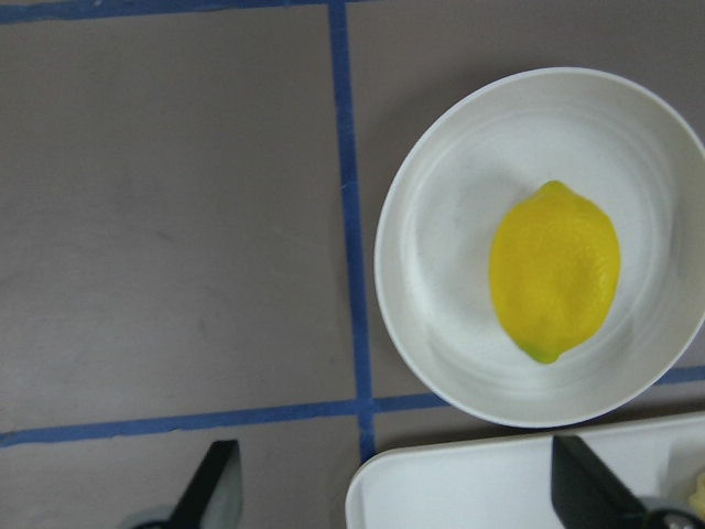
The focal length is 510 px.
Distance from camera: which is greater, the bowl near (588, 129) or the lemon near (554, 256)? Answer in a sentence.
Between the lemon near (554, 256) and the bowl near (588, 129), the one that lies farther from the camera is the bowl.

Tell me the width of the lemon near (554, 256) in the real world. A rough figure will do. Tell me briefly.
The lemon near (554, 256) is approximately 7 cm in width.

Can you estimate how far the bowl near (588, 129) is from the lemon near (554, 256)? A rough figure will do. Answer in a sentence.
The vector from the lemon near (554, 256) to the bowl near (588, 129) has a length of 9 cm.

